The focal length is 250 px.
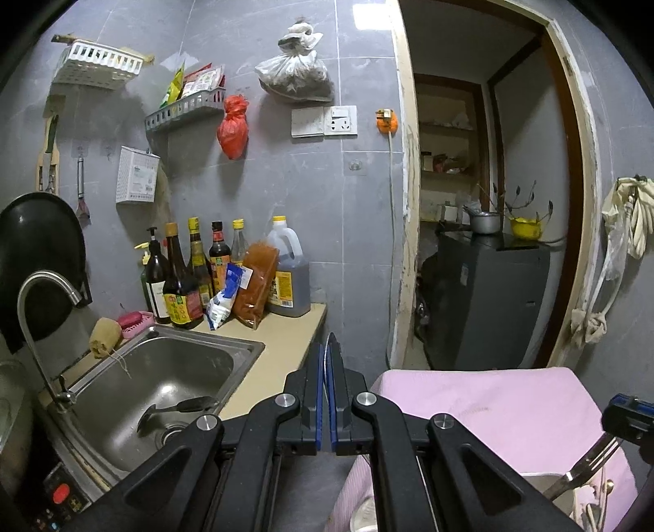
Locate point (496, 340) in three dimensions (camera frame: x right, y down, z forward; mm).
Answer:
(870, 276, 1024)

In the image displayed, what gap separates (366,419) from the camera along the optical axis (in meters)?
0.074

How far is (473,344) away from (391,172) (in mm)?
926

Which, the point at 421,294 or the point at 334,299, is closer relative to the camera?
the point at 334,299

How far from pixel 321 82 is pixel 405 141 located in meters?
0.257

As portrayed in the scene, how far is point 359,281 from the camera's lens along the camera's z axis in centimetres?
68.0

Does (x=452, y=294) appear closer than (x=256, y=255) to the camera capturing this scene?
No

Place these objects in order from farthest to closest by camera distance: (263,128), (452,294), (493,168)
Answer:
(493,168)
(452,294)
(263,128)

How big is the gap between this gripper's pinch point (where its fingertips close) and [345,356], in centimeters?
67.1

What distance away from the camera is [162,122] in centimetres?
51.0

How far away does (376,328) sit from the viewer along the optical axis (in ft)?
2.363

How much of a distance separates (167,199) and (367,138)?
2.095ft

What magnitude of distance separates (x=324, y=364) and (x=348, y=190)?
57.2 cm

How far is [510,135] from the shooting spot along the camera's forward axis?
109.5 cm

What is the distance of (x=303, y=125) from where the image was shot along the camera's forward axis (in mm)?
554

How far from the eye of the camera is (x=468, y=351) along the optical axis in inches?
41.86

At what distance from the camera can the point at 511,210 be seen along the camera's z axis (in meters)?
1.253

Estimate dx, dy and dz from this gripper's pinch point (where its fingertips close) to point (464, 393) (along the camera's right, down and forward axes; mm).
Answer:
(240, 147, 219)

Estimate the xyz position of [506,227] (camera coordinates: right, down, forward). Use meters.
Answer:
(1.049, -0.330, 1.139)

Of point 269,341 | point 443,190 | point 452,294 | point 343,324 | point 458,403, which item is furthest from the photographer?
point 443,190

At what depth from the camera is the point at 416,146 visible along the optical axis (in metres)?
0.551

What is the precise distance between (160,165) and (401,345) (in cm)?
96.0

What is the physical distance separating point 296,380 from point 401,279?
61.3 cm

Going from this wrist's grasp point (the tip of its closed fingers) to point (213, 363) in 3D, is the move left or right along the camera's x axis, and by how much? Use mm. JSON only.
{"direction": "left", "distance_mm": 244}

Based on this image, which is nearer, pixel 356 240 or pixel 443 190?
pixel 356 240

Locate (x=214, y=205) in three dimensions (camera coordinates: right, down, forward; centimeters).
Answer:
(-32.3, -23.7, 67.9)

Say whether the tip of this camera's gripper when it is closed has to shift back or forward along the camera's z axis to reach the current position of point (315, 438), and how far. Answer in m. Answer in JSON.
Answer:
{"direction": "back", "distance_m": 0.063}
